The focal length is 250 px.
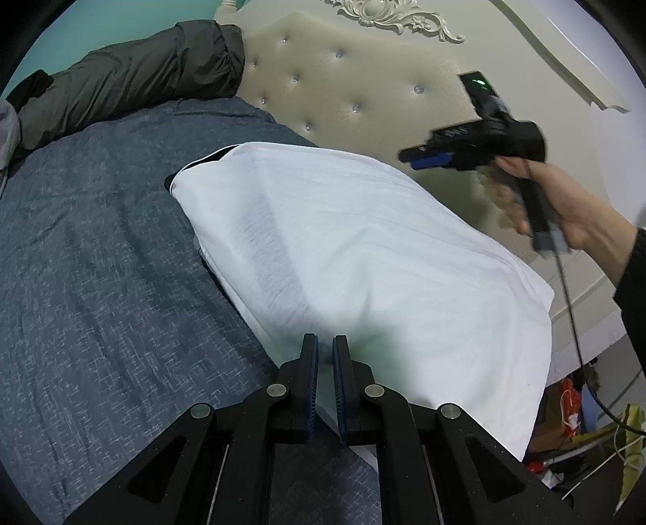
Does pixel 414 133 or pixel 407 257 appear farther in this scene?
pixel 414 133

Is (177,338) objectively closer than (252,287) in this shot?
No

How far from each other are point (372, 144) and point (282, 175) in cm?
26.9

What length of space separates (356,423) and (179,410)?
19.9 cm

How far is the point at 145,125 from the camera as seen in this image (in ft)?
1.311

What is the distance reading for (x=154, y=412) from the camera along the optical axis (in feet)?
0.539

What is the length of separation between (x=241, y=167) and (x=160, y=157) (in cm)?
28.8

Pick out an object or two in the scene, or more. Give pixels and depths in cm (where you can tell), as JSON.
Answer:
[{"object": "dark jacket", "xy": [141, 76]}, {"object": "tufted beige headboard", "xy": [363, 81], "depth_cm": 35.8}, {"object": "blue bed cover", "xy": [101, 263]}, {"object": "white garment", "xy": [343, 250], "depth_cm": 17.5}]

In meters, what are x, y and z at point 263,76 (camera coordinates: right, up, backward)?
(-0.164, 0.515, -0.479)

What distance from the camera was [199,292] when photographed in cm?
25.8

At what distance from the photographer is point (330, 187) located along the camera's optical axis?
223mm

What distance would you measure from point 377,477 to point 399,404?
203mm

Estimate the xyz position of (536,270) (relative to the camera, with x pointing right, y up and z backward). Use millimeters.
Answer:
(368, 6, -318)

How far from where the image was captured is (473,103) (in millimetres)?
175

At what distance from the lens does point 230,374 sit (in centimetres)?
21.5

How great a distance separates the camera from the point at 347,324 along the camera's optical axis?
0.476 feet

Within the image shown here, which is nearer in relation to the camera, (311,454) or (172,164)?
(311,454)

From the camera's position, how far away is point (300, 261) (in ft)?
0.567
